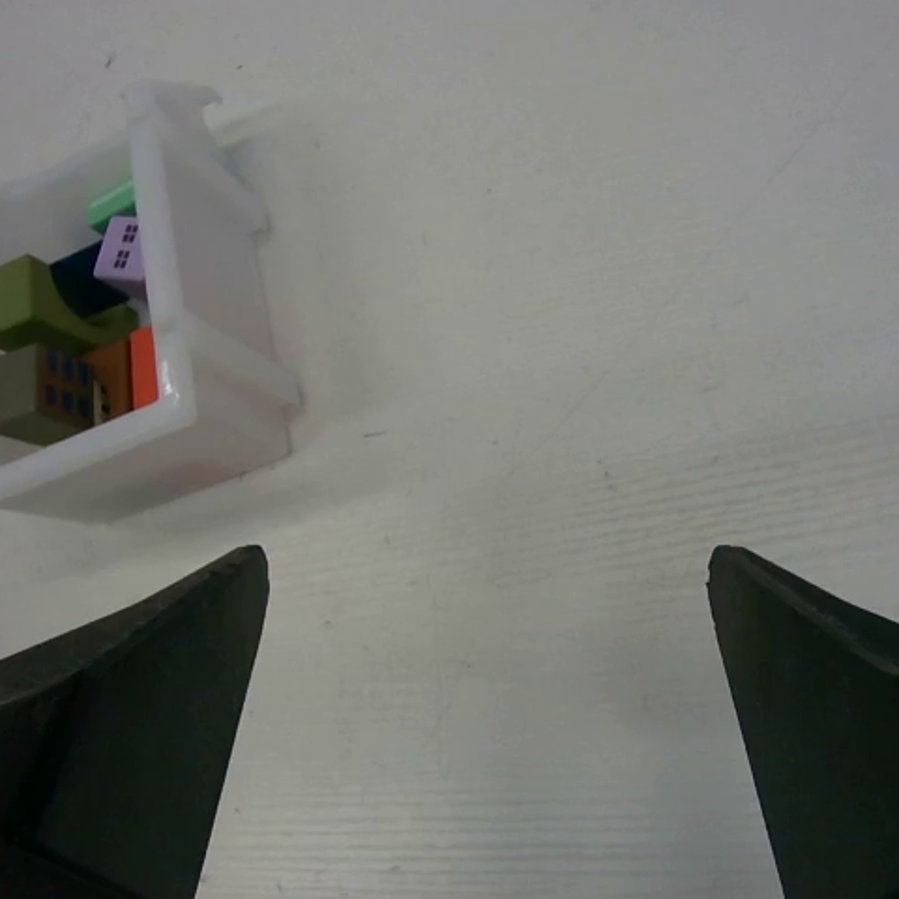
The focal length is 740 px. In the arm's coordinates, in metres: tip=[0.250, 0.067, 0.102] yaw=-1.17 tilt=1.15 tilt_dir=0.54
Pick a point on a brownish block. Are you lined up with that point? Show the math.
Brownish block: at (38, 390)
Going straight down, the gripper lands at: (593, 594)
Offset right in the picture: about -0.201 m
Offset up in the picture: about 0.077 m
Picture right, in the arm's axes = (cos(yaw), sin(yaw)) = (cos(-1.17), sin(-1.17)) = (0.390, -0.921)
Picture up, in the arm's axes = (-sin(yaw), cos(yaw)) = (0.921, 0.390)
Move = offset right * picture right + offset up * picture up = -0.201 * (0.390, -0.921) + 0.077 * (0.921, 0.390) = (-0.007, 0.215) m
Target = tip + move = (0.250, 0.067) + (-0.007, 0.215) = (0.243, 0.282) m
Length of the move = sqrt((-0.007)^2 + 0.215^2) = 0.215 m
Lined up (within 0.02 m)? 0.215 >= 0.02, so no
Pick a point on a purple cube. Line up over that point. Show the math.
Purple cube: at (122, 250)
Going straight down, the gripper lands at: (593, 594)
Offset right in the picture: about -0.197 m
Offset up in the picture: about 0.151 m
Picture right, in the arm's axes = (cos(yaw), sin(yaw)) = (cos(-1.17), sin(-1.17)) = (0.390, -0.921)
Picture up, in the arm's axes = (-sin(yaw), cos(yaw)) = (0.921, 0.390)
Move = offset right * picture right + offset up * picture up = -0.197 * (0.390, -0.921) + 0.151 * (0.921, 0.390) = (0.062, 0.240) m
Target = tip + move = (0.250, 0.067) + (0.062, 0.240) = (0.312, 0.307) m
Length of the move = sqrt(0.062^2 + 0.240^2) = 0.248 m
Lined up before moving (within 0.02 m)? 0.248 >= 0.02, so no
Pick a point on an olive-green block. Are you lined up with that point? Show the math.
Olive-green block: at (19, 300)
Going straight down, the gripper lands at: (593, 594)
Offset right in the picture: about -0.216 m
Offset up in the picture: about 0.115 m
Picture right, in the arm's axes = (cos(yaw), sin(yaw)) = (cos(-1.17), sin(-1.17)) = (0.390, -0.921)
Picture up, in the arm's axes = (-sin(yaw), cos(yaw)) = (0.921, 0.390)
Move = offset right * picture right + offset up * picture up = -0.216 * (0.390, -0.921) + 0.115 * (0.921, 0.390) = (0.022, 0.244) m
Target = tip + move = (0.250, 0.067) + (0.022, 0.244) = (0.272, 0.311) m
Length of the move = sqrt(0.022^2 + 0.244^2) = 0.245 m
Lined up (within 0.02 m)? 0.245 >= 0.02, so no
